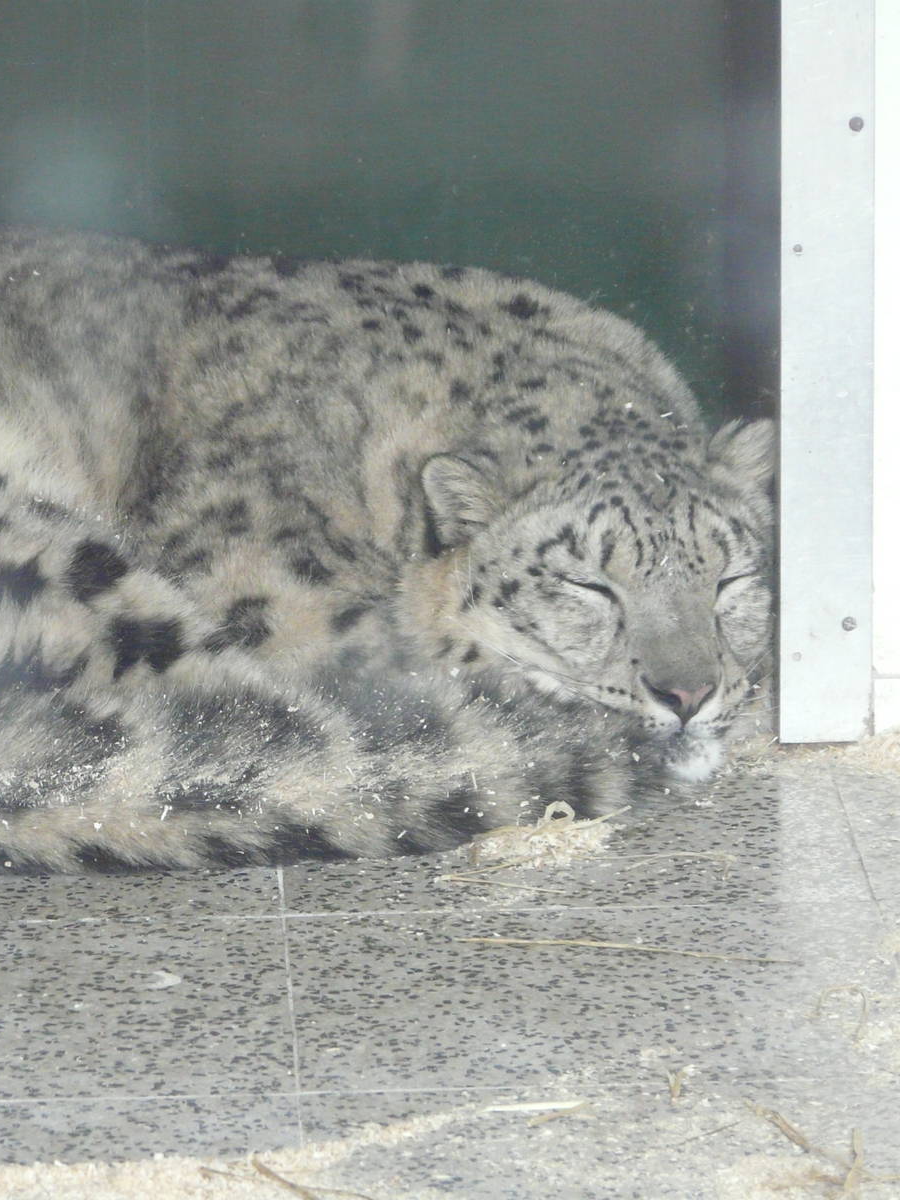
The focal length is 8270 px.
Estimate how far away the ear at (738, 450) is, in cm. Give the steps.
Edge pixels: (742, 419), (742, 489)
Real size ~ 3.9 cm
Size in pixels = 489 - 419 = 70 px
Distance from the camera = focal length * real size / size in pixels = 8270 * 3.9 / 70 = 460.8 cm
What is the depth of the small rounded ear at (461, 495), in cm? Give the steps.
Edge pixels: (451, 454), (451, 548)
Real size ~ 5.3 cm
Size in pixels = 548 - 454 = 94 px
Distance from the camera = focal length * real size / size in pixels = 8270 * 5.3 / 94 = 466.3 cm
